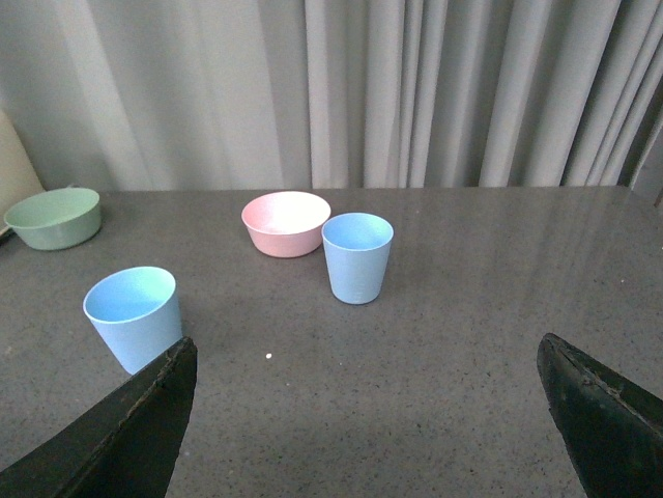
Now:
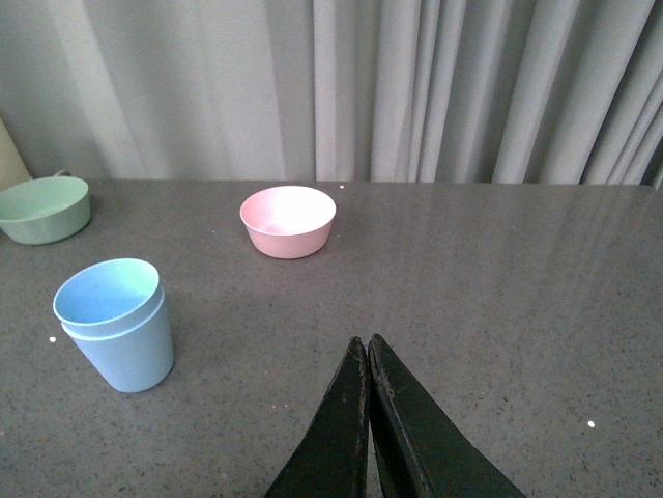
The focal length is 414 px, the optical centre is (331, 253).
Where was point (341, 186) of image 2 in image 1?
[336, 192]
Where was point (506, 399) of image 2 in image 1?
[489, 374]
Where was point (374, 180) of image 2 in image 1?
[367, 186]
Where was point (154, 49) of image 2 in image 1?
[160, 68]
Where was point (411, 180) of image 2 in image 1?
[402, 185]
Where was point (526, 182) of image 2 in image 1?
[510, 185]
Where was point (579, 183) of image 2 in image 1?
[560, 184]
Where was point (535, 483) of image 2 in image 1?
[514, 444]
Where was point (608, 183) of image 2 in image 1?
[587, 184]
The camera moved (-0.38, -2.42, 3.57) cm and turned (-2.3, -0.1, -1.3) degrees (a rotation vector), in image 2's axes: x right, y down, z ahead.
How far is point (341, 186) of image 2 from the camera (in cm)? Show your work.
In image 1: (336, 192)
Lens distortion: small
Without the rotation = (336, 192) rotated by (2.3, 0.1, 1.3) degrees = (338, 175)
Disparity in y = 175 − 186 = -11 px
Pixels from centre = 175 − 253 = -78 px
Depth = (focal length × move down − pixels from centre × move ahead) ÷ disparity = (414 × (-2.42) − (-78) × 3.57) ÷ (-11) = (-1001.88 − (-278.46)) ÷ (-11) = -723.42 ÷ (-11) = 65.8 cm
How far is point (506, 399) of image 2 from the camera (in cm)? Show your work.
In image 1: (489, 374)
Lens distortion: small
Without the rotation = (489, 374) rotated by (2.3, 0.1, 1.3) degrees = (486, 360)
Disparity in y = 360 − 399 = -39 px
Pixels from centre = 360 − 253 = 107 px
Depth = (focal length × move down − pixels from centre × move ahead) ÷ disparity = (414 × (-2.42) − 107 × 3.57) ÷ (-39) = (-1001.88 − 381.99) ÷ (-39) = -1383.87 ÷ (-39) = 35.5 cm
